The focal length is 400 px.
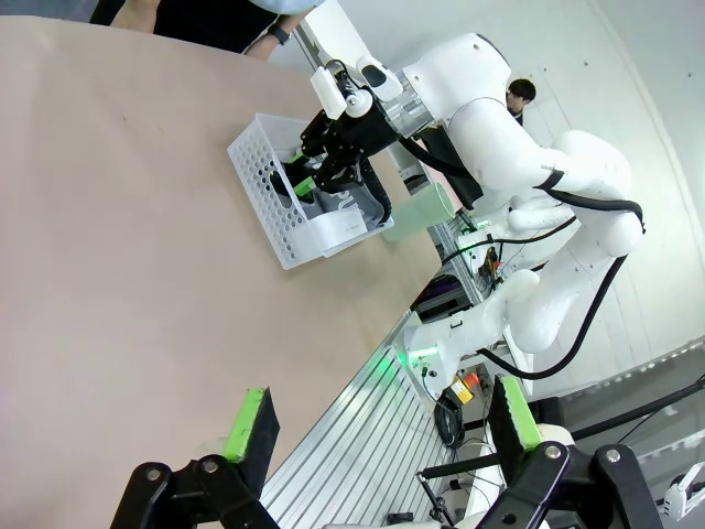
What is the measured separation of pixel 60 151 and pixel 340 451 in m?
0.65

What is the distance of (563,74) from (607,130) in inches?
20.32

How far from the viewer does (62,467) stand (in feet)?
0.71

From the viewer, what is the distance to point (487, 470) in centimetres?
95.6

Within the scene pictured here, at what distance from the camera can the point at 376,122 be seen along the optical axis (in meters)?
0.50

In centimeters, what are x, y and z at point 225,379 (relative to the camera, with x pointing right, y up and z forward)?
(-13.2, -11.3, 39.1)

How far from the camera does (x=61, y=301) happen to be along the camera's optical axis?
271 mm

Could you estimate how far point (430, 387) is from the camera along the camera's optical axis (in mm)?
1018

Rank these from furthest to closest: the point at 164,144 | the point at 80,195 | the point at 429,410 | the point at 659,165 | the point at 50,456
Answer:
the point at 659,165 > the point at 429,410 > the point at 164,144 > the point at 80,195 > the point at 50,456

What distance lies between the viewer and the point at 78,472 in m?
0.23

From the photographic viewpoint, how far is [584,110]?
2.39 meters

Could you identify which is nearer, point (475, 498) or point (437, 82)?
point (437, 82)

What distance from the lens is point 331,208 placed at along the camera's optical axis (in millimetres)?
685

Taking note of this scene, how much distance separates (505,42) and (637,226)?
101.18 inches

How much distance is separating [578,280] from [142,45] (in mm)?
858

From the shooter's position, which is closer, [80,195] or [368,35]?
[80,195]

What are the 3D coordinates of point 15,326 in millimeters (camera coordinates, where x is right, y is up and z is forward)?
(-261, -44, 229)

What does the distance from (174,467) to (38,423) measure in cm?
13.0

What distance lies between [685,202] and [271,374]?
3.21 metres

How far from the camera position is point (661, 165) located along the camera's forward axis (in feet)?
7.34

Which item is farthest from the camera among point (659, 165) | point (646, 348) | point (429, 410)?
point (646, 348)

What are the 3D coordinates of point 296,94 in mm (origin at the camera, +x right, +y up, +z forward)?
(-119, 376, 791)

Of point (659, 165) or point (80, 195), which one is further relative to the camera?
point (659, 165)
